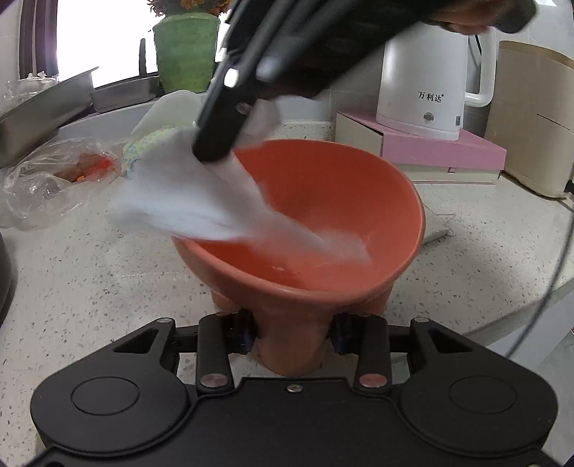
Depth comparison between the orange bowl at (323, 219) and the green flower pot at (186, 48): which is farther? Answer in a sentence. The green flower pot is the more distant one.
Please verify whether the lens is less than 30 cm from point (426, 272). Write 1 for yes and 0 for no. 1
Between point (224, 153) and the white kettle at (428, 88), what's the distance, in cm? Tell me briefly. Somewhere around 31.9 cm.
Tell me the distance from the viewpoint to the white kettle at (428, 88). (Unit: cm) Tell me briefly. Approximately 28.4 cm.
